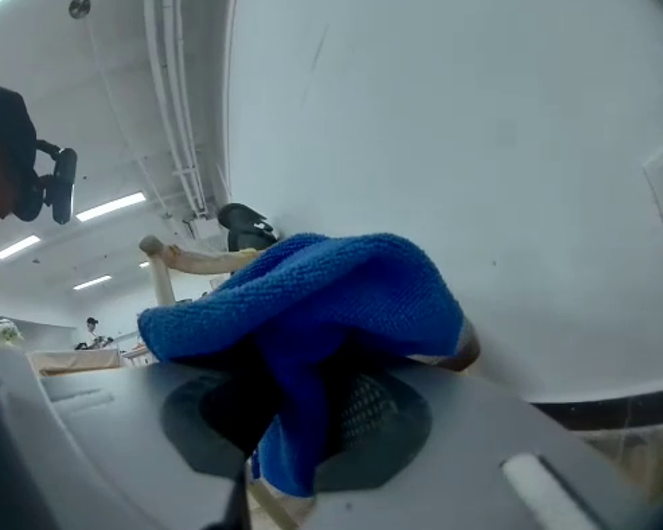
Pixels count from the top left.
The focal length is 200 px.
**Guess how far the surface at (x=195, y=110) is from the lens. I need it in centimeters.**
201.8 centimeters

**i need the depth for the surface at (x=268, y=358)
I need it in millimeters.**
83 millimeters

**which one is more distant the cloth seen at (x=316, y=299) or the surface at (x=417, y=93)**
the surface at (x=417, y=93)

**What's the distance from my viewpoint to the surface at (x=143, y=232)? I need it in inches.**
131.5 inches

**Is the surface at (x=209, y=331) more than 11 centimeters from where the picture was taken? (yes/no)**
no

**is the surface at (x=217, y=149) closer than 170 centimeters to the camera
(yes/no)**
no

